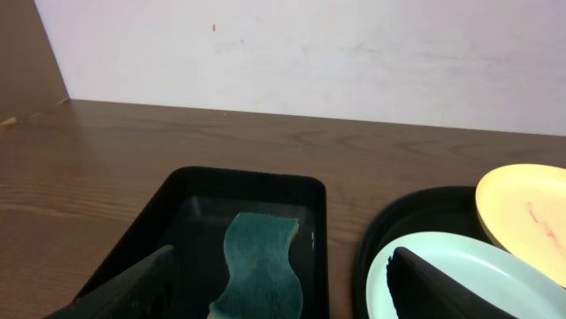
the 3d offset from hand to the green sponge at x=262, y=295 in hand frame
left 2 cm, down 13 cm, forward 9 cm

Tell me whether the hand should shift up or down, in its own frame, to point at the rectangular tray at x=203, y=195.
down

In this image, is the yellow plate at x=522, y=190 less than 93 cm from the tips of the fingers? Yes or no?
yes

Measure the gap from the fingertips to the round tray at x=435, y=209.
approx. 34 cm

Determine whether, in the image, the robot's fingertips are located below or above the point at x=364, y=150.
below

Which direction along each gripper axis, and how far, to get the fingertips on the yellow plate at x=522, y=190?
right 30 cm, down 12 cm, forward 24 cm

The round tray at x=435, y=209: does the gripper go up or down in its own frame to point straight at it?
down

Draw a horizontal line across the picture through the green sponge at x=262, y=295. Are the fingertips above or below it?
above

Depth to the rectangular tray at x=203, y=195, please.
approx. 38 cm

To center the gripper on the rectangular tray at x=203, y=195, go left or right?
left

